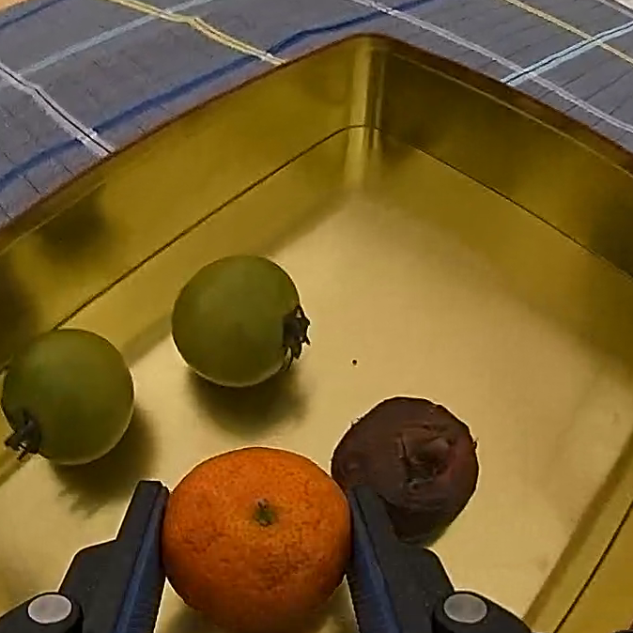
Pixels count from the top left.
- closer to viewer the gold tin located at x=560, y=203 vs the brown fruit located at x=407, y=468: The brown fruit
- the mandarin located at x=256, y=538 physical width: 4 centimetres
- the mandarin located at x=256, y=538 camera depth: 10 centimetres
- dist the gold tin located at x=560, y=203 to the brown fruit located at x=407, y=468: 13 centimetres
